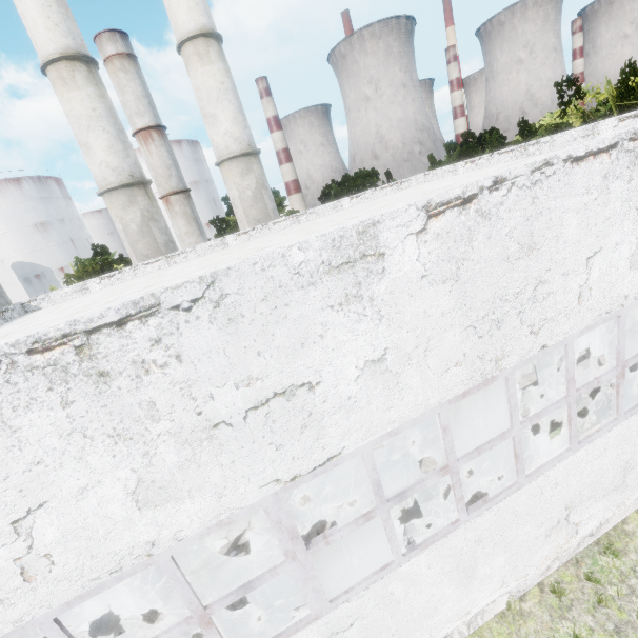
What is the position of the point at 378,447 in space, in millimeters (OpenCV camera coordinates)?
(2042, 4441, 11534)

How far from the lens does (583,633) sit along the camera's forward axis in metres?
5.90

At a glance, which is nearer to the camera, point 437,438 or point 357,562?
point 357,562

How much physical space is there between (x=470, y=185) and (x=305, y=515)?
31.4 ft

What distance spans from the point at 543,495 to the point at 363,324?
5297 mm

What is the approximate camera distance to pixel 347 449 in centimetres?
446

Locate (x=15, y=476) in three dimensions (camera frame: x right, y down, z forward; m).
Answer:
(-2.90, 1.50, 3.15)

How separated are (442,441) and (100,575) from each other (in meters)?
4.69

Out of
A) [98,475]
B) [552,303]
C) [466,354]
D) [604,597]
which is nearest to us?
[98,475]

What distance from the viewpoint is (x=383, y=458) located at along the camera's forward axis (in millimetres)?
11032

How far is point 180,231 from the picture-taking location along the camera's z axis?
63610mm

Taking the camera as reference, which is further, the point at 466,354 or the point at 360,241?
the point at 466,354

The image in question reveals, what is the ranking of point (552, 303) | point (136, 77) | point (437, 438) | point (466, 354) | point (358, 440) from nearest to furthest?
point (358, 440), point (466, 354), point (552, 303), point (437, 438), point (136, 77)

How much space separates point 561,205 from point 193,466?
597 centimetres

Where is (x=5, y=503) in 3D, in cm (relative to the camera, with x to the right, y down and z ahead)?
(-301, 178, 317)

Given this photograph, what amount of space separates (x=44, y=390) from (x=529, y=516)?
780 cm

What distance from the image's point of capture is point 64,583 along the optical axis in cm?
353

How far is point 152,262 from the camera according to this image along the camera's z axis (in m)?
19.4

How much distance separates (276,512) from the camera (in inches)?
170

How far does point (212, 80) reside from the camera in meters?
19.3

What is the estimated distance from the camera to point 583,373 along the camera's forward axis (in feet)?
39.8

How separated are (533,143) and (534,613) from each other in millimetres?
18572

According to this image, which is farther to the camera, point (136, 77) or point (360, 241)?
point (136, 77)
